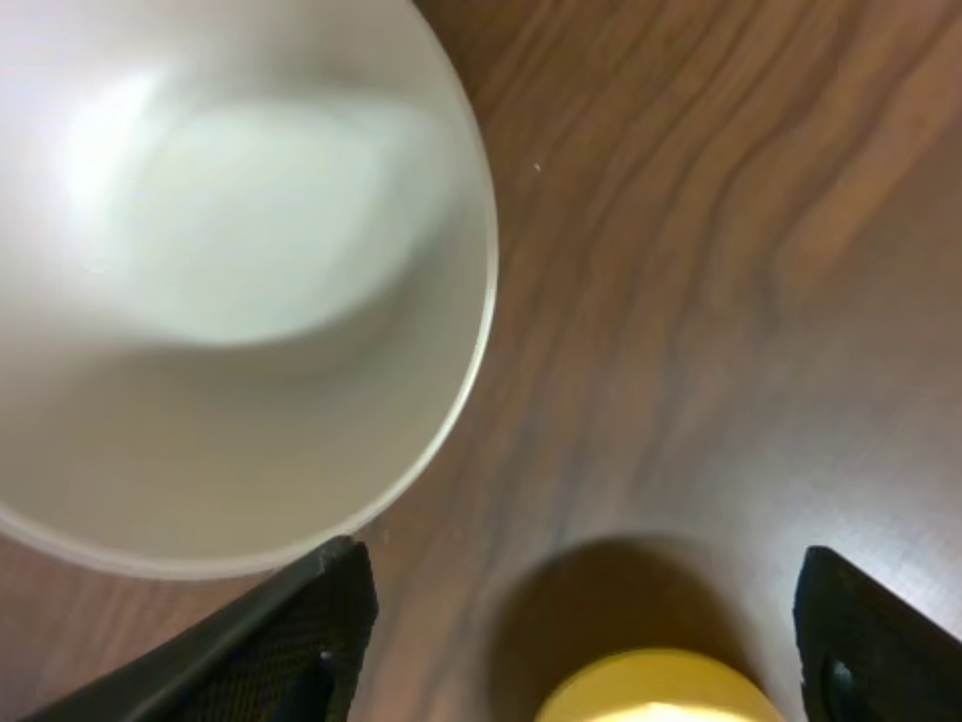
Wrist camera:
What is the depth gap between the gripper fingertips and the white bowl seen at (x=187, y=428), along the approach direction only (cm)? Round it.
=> About 11 cm.
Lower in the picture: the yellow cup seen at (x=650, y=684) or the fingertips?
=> The yellow cup seen at (x=650, y=684) is lower in the picture.
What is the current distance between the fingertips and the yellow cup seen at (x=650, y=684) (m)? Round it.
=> I estimate 0.14 m.
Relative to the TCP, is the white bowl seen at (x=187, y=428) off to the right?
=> no
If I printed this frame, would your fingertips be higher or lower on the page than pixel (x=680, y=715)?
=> In the frame, the fingertips appear higher than pixel (x=680, y=715).
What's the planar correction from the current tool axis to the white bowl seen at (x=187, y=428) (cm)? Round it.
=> You'd move 13 cm left and 4 cm down.
